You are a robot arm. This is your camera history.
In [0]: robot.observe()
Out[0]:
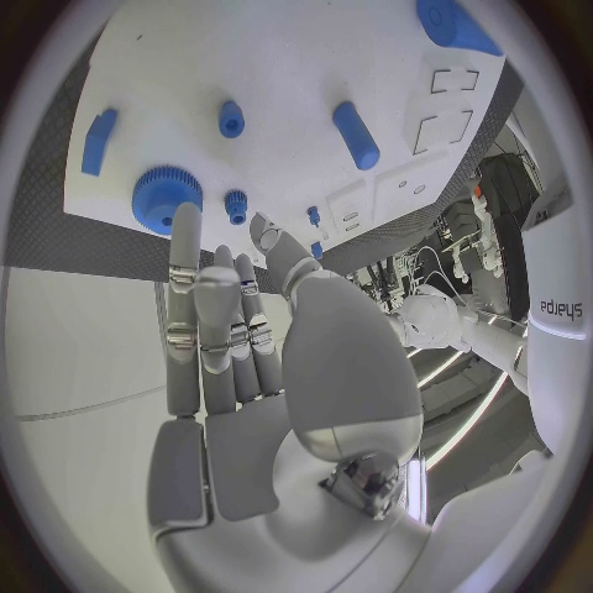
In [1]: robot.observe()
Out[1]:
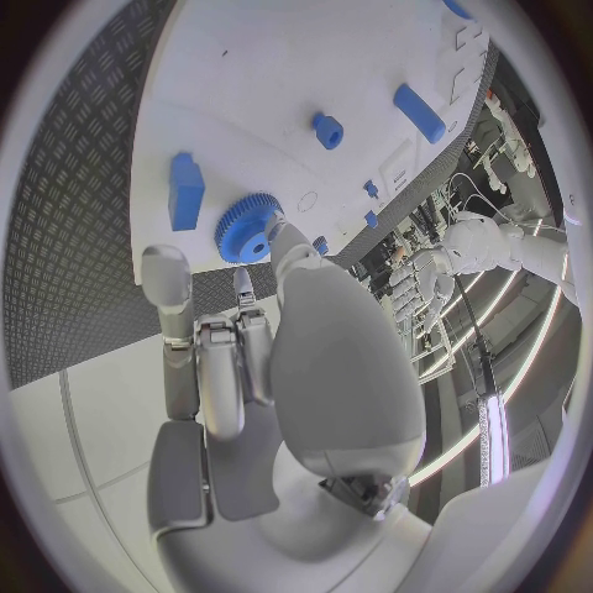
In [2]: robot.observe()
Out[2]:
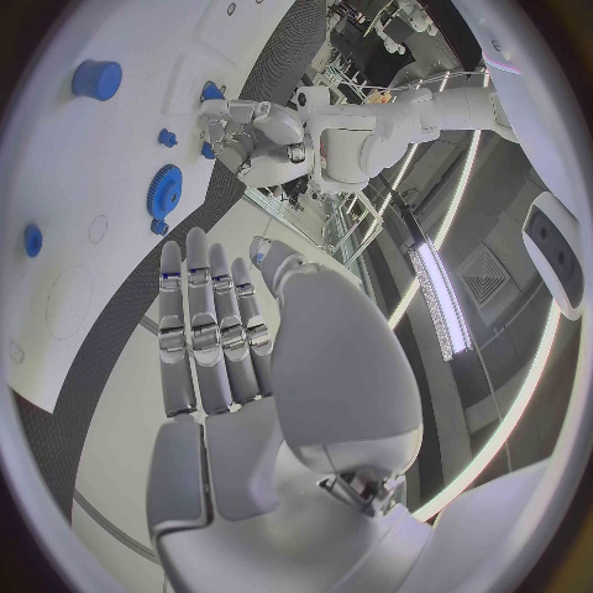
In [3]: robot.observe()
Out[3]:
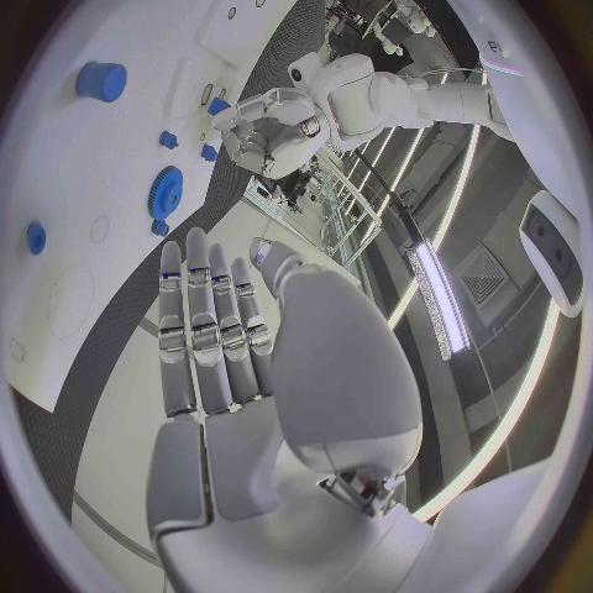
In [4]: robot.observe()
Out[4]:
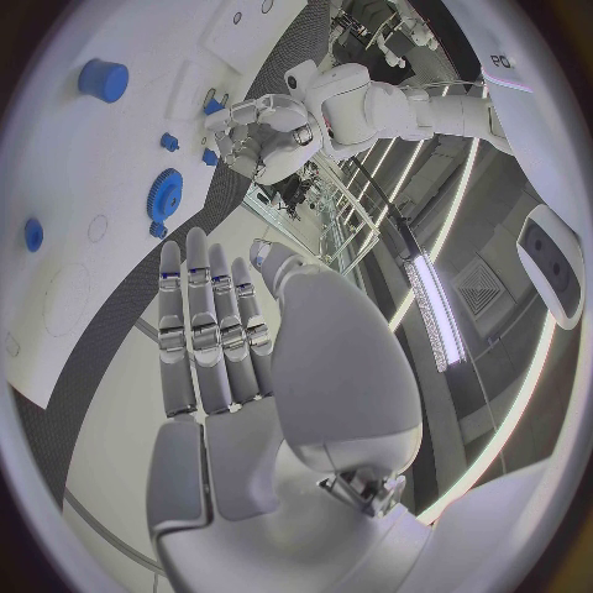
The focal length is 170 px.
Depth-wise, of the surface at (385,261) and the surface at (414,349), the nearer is the surface at (414,349).
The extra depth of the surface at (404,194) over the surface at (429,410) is 64.6 inches.
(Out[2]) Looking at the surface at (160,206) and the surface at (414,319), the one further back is the surface at (414,319).
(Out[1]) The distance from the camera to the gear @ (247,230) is 4.6 inches.
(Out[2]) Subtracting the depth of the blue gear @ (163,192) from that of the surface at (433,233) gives 81.3 inches.
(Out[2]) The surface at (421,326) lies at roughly 81.6 inches from the camera.
